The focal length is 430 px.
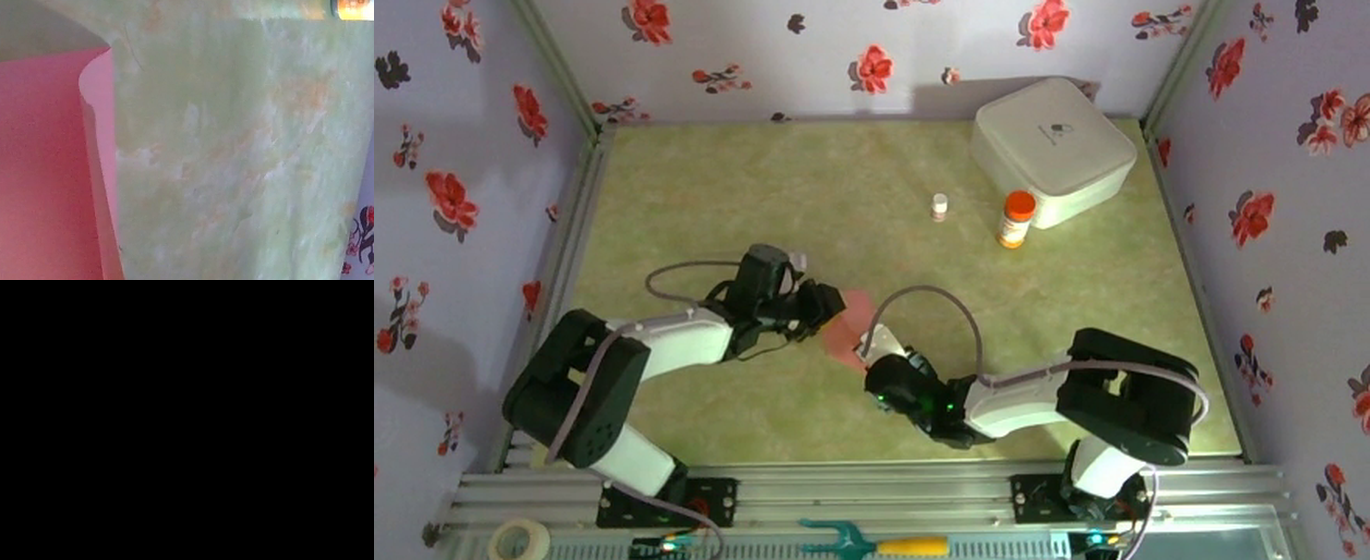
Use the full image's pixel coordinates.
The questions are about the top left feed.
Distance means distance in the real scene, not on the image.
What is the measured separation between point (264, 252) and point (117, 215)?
0.198 meters

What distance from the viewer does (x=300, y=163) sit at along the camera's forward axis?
0.378 metres

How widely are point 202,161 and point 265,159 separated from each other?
91 mm

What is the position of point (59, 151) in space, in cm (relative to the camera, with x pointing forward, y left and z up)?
(13.2, 4.0, -0.4)

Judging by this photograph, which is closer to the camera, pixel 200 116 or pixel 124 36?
pixel 124 36

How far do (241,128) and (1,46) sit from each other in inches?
6.72

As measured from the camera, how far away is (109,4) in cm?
14.7

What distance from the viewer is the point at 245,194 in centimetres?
28.3

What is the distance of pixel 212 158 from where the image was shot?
0.234m

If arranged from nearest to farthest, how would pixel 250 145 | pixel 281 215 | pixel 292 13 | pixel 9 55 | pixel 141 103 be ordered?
pixel 9 55, pixel 141 103, pixel 250 145, pixel 292 13, pixel 281 215

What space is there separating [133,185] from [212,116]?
67mm

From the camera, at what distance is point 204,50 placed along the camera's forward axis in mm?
207

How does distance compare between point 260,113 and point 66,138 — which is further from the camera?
point 260,113

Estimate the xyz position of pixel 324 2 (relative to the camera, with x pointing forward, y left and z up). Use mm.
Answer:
(353, -107, 108)

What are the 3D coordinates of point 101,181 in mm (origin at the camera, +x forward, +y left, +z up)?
(146, 30, -14)

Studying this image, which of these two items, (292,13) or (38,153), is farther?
(292,13)

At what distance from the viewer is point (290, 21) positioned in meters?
0.296

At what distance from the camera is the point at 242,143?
10.43 inches

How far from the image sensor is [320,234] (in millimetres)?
499

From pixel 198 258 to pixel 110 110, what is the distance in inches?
4.79

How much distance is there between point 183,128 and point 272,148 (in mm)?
125

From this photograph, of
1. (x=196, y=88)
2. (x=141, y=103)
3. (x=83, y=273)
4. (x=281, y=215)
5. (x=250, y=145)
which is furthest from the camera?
(x=281, y=215)

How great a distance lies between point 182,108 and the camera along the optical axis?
20.0 centimetres
